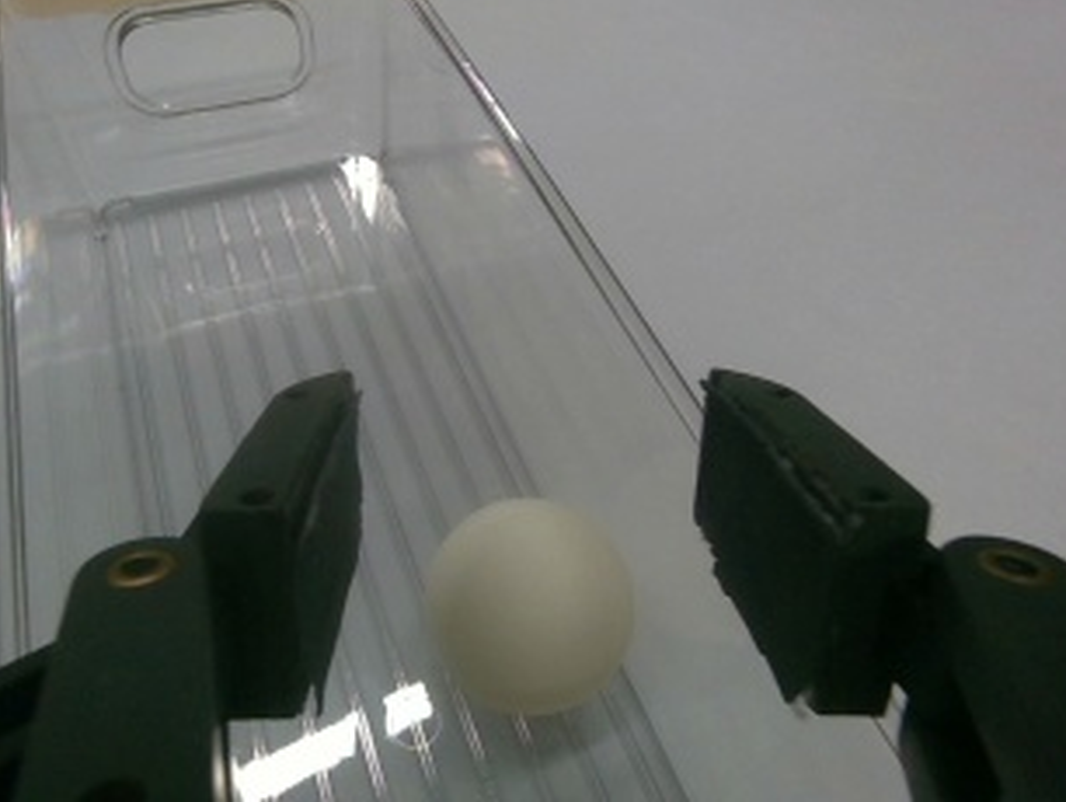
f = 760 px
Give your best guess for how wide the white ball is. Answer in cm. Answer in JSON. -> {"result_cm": 3.8}
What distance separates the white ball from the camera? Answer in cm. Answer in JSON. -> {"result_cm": 13.7}
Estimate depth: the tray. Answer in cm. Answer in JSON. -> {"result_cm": 24.1}
